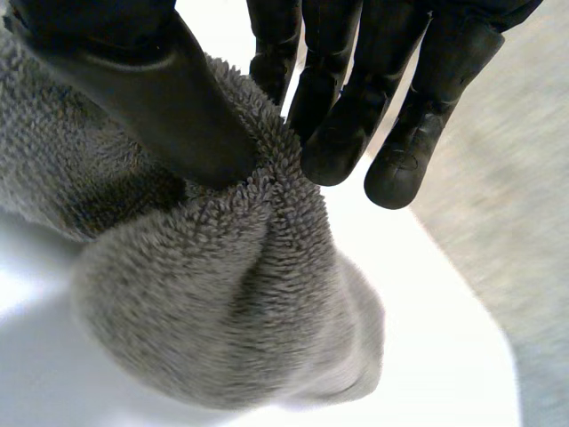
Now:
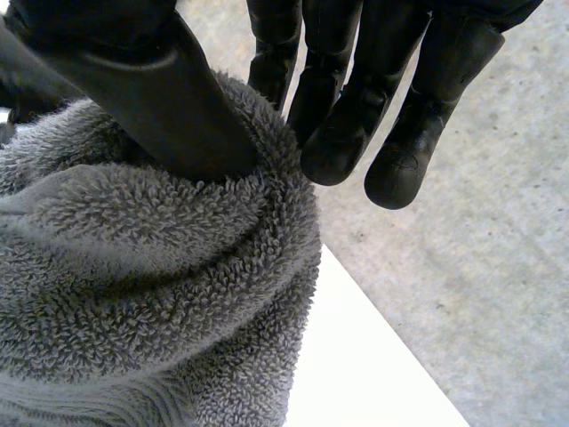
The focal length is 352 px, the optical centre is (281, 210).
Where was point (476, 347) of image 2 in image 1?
[533, 238]
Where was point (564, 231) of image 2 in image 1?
out of view
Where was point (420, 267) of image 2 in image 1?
[476, 145]
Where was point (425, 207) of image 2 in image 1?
[491, 68]
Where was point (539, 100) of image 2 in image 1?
out of view
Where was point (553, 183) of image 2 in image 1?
out of view
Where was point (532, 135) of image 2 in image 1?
out of view
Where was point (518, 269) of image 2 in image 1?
out of view
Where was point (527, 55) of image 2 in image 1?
out of view
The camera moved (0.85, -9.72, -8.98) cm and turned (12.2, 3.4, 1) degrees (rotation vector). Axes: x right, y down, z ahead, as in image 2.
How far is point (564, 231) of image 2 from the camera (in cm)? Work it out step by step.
Match in image 1: out of view, so can't triangulate
Depth ≈ 57.2 cm
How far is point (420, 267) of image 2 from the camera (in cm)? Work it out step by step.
Match in image 1: (476, 145)
Lens distortion: small
Without the rotation = (476, 145) rotated by (-12.2, -3.4, -1) degrees = (446, 218)
Disparity in y = 218 - 267 = -49 px
Pixels from centre = 218 - 210 = 8 px
Depth = (focal length × move down - pixels from centre × move ahead) / disparity = (352 × (-9.72) - 8 × (-8.98)) / (-49) = (-3421.44 - (-71.84)) / (-49) = -3349.6 / (-49) = 68.4 cm
